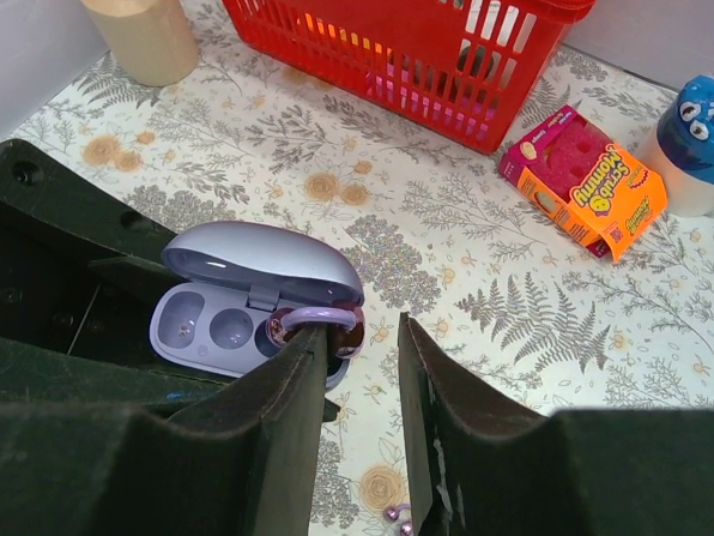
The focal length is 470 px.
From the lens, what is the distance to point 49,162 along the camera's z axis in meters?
0.15

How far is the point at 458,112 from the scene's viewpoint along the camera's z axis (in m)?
0.52

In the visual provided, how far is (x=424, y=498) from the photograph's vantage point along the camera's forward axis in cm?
8.4

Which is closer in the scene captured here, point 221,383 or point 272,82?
point 221,383

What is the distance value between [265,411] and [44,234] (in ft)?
0.39

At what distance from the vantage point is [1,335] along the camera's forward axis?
145 millimetres

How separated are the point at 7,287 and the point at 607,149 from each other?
0.55m

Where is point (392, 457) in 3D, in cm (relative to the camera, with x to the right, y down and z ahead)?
(3.3, 17.4, 43.2)

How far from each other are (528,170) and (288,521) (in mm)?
491

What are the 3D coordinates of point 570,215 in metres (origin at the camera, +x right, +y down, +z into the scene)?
(0.226, -0.056, 0.490)

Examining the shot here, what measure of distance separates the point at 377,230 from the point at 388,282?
0.206 ft

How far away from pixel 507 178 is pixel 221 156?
34.2cm

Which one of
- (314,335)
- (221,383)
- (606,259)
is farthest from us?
(606,259)

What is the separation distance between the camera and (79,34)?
0.66 m

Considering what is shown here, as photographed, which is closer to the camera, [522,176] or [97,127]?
[522,176]

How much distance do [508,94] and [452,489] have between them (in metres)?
0.46

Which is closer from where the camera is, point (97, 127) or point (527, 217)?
point (527, 217)

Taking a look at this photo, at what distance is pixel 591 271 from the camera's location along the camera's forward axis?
1.637ft

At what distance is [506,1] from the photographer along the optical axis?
0.36m

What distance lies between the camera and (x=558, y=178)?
0.50 m

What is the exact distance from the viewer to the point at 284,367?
10.1cm

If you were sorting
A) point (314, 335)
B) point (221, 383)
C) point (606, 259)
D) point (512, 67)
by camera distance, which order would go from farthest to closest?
point (606, 259)
point (512, 67)
point (221, 383)
point (314, 335)

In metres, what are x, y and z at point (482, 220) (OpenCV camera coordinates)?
(0.141, -0.054, 0.528)
